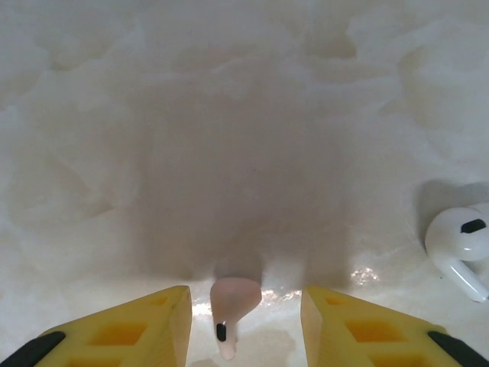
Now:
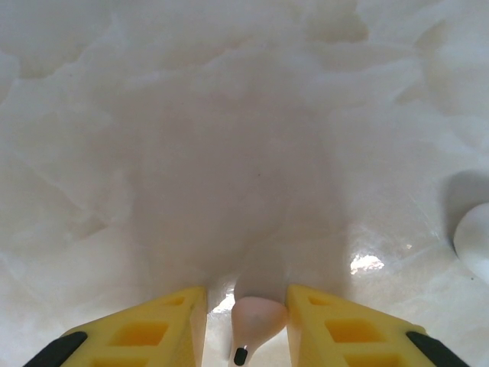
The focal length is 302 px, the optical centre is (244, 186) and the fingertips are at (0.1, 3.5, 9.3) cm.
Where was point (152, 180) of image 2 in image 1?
[158, 169]
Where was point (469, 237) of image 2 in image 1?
[438, 238]
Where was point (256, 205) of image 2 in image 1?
[250, 197]
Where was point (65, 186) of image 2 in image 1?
[79, 169]
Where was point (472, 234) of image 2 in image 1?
[441, 235]
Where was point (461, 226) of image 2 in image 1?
[431, 228]
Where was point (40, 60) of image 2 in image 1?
[68, 54]
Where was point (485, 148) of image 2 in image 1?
[454, 159]
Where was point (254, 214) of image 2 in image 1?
[247, 206]
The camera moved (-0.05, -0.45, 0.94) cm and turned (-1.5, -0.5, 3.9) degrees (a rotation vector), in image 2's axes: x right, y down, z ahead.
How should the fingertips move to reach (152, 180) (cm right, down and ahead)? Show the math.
Match in image 1: (158, 169)
Lens distortion: small
With the camera's turn undone = (158, 169) rotated by (1.5, 0.5, -3.9) degrees = (159, 167)
Shift in y = 167 - 180 = -13 px
Pixels from centre = 167 - 186 = -19 px
Depth = (focal length * move down - pixels from centre * move ahead) / shift = (302 * (-0.45) - (-19) * 0.94) / (-13) = (-135.9 - (-17.86)) / (-13) = -118.04 / (-13) = 9.1 cm
Right of the camera = (x - centre x) * depth / focal length = (152 - 244) * 9.1 / 302 = -2.8 cm
Down from the camera = (y - centre y) * depth / focal length = (180 - 186) * 9.1 / 302 = -0.2 cm
Offset = (right, down, depth) - fingertips = (-2.8, -0.2, 9.1) - (0.1, 3.5, 9.3) = (-2.9, -3.7, -0.2) cm
Between the fingers? no
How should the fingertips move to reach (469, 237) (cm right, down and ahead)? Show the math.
Match in image 1: (438, 238)
Lens distortion: small
With the camera's turn undone = (438, 238) rotated by (1.5, 0.5, -3.9) degrees = (444, 217)
Shift in x = 444 - 469 = -25 px
Pixels from centre = 444 - 244 = 200 px
Depth = (focal length * move right - pixels from centre * move ahead) / shift = (302 * (-0.05) - 200 * 0.94) / (-25) = (-15.1 - 188) / (-25) = -203.1 / (-25) = 8.1 cm
Right of the camera = (x - centre x) * depth / focal length = (469 - 244) * 8.1 / 302 = 6.0 cm
Down from the camera = (y - centre y) * depth / focal length = (237 - 186) * 8.1 / 302 = 1.4 cm
Offset = (right, down, depth) - fingertips = (6.0, 1.4, 8.1) - (0.1, 3.5, 9.3) = (5.9, -2.1, -1.2) cm
Between the fingers? no
